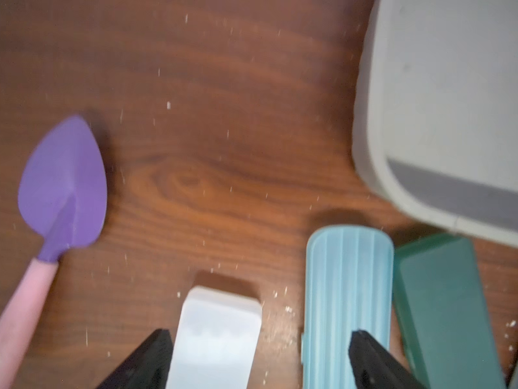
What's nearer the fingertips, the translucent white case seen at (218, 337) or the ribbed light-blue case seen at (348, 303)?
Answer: Go with the translucent white case.
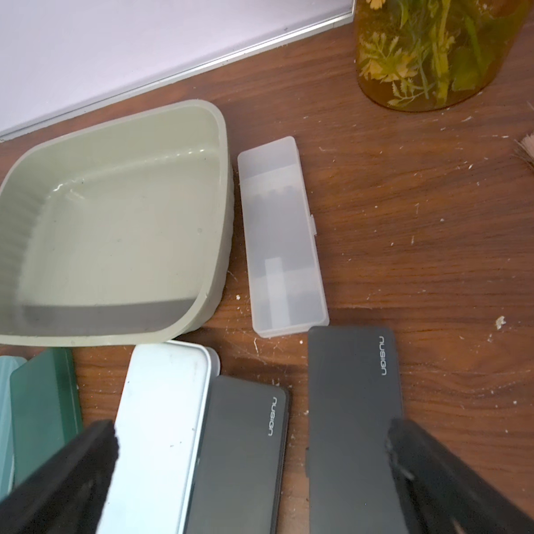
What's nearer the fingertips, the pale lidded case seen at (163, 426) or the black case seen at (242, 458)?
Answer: Go with the black case.
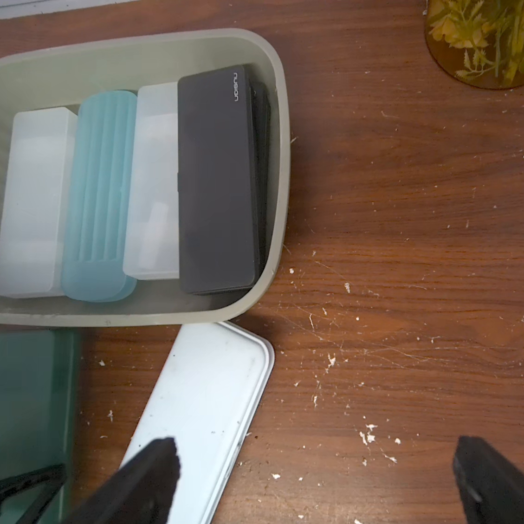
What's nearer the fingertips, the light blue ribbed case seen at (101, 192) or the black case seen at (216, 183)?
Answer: Go with the black case.
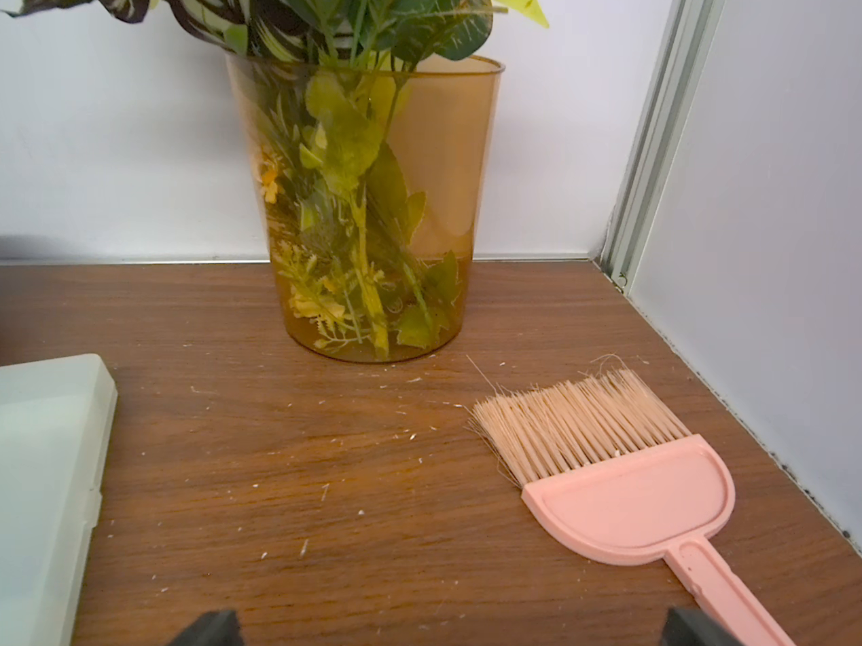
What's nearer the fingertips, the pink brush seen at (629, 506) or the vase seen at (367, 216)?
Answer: Go with the pink brush.
